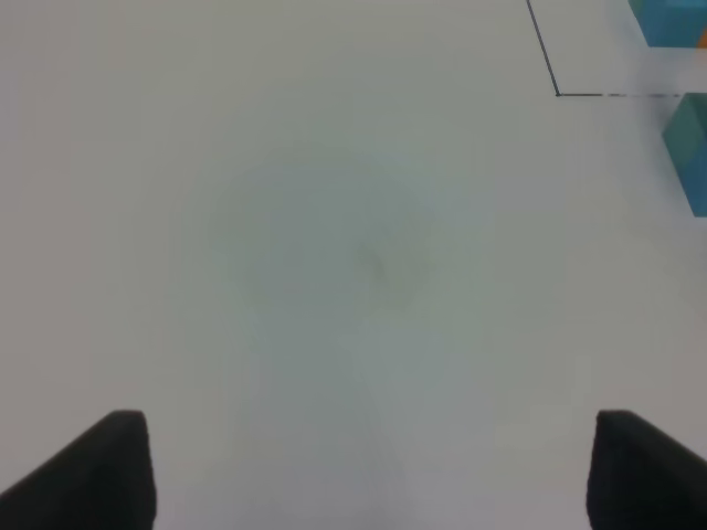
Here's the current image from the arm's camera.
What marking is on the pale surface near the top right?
Thin dark lines meeting at a corner
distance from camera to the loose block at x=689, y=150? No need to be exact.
Roughly 477 mm from the viewpoint.
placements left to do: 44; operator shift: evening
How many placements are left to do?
There are 44 placements left to do.
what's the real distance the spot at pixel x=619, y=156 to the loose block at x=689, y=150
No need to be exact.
~47 mm
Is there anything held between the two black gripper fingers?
No, nothing is held.
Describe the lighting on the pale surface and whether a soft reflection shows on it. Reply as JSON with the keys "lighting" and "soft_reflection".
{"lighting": "soft and dim", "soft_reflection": true}
